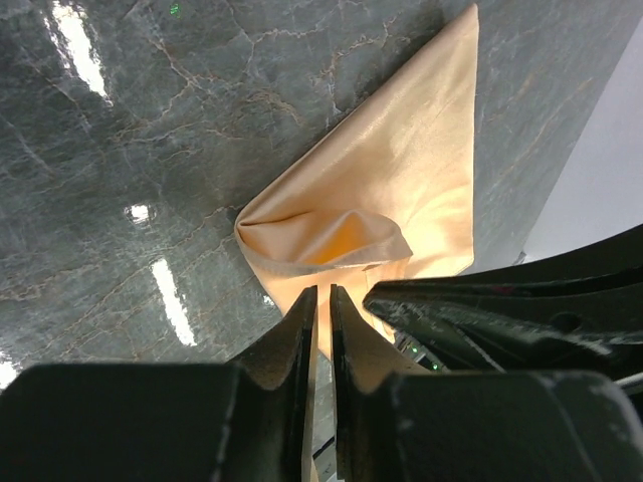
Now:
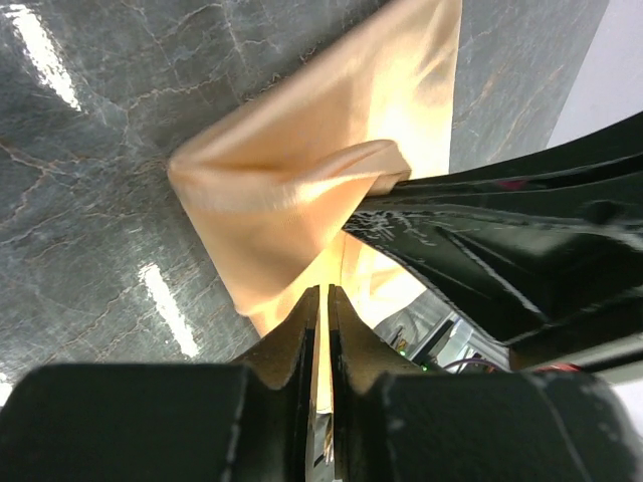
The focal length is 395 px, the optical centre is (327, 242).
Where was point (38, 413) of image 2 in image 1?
on the gripper
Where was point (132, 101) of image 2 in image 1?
[259, 37]
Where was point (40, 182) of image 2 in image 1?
[184, 93]
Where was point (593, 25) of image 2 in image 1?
[623, 42]
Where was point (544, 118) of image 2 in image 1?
[569, 128]
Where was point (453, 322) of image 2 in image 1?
hidden
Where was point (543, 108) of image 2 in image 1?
[569, 118]
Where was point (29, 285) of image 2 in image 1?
[156, 185]
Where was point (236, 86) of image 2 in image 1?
[333, 41]
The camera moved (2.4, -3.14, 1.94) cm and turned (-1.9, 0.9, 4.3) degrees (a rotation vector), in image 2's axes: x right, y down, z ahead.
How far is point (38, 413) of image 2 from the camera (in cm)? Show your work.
Match in image 1: it moves with the camera, so can't triangulate
Depth ≈ 3.1 cm
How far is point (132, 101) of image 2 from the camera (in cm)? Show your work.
Match in image 1: (259, 37)
Lens distortion: small
With the camera's turn undone = (259, 37) rotated by (1.9, -0.9, -4.3) degrees = (235, 25)
Disparity in x = 235 - 132 = 103 px
Pixels from centre = 235 - 327 = -92 px
Depth = (focal length · move right - pixels from centre · move ahead) / disparity = (395 · 2.4 - (-92) · 1.94) / 103 = (948 - (-178.48)) / 103 = 1126.48 / 103 = 10.9 cm
